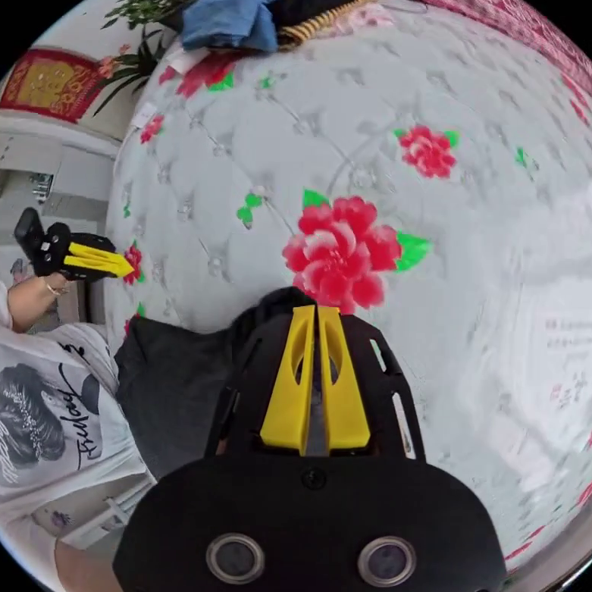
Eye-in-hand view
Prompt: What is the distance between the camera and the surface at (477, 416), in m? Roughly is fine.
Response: It's roughly 0.17 m from the lens.

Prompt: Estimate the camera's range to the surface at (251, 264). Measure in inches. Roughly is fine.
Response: Its depth is about 10 in.

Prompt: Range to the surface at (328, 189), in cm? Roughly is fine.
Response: It's about 22 cm away.

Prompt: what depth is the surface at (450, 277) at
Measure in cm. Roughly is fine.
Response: Approximately 19 cm.

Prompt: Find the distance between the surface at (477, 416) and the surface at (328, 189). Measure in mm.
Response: Approximately 333 mm.

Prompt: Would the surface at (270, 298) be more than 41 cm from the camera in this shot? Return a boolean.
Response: false

